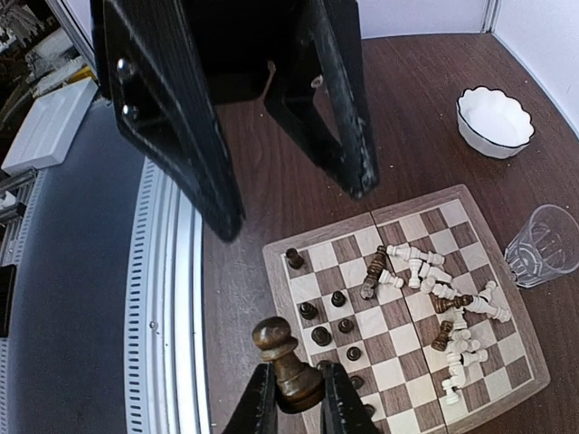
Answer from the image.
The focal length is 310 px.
**Question:** Which of the spot at pixel 186,264 or the spot at pixel 433,301 is the shorter distance from the camera?
**Answer:** the spot at pixel 433,301

**Question:** What's the depth of the spot at pixel 158,268 in this frame?
**Answer:** 412 mm

**Question:** depth from camera for the spot at pixel 475,78
**Answer:** 505 mm

**Question:** Depth reading at the spot at pixel 527,43?
**Answer:** 493 mm

**Question:** what is distance of the spot at pixel 433,108 to the camera
**Answer:** 477 mm

